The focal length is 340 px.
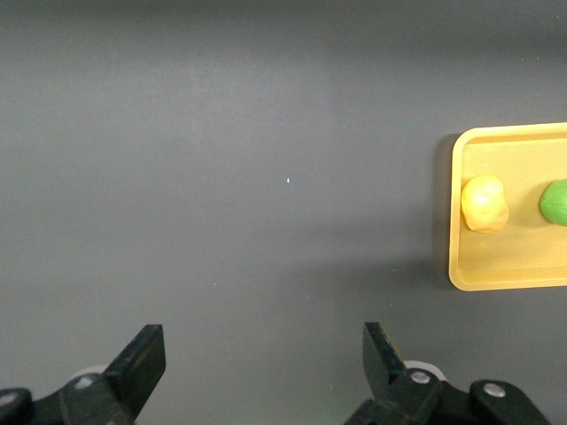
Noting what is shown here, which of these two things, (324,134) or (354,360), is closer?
(324,134)

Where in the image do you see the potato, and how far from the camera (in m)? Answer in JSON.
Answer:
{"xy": [485, 204], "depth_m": 0.512}

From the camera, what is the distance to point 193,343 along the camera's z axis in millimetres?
619

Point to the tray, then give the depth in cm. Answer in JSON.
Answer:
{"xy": [496, 266], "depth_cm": 58.4}

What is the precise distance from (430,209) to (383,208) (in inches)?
3.08

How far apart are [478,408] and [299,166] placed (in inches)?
18.99

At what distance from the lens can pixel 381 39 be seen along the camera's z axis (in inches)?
20.41

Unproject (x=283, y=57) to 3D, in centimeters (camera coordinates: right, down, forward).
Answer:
(-0.4, -24.4, 52.4)

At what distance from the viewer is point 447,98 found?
53.4cm

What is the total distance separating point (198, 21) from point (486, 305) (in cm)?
66.9

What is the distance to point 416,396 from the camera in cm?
9.7

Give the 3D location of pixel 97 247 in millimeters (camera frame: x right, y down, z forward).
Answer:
(-325, 53, 585)

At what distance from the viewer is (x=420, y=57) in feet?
1.715

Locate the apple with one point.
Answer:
(556, 202)

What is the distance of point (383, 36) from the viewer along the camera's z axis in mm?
518

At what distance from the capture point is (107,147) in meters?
0.552

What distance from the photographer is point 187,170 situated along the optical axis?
559mm

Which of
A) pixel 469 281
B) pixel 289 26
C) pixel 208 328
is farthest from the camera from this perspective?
pixel 208 328

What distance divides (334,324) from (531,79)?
50.7 centimetres

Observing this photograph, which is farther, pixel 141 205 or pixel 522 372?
pixel 522 372
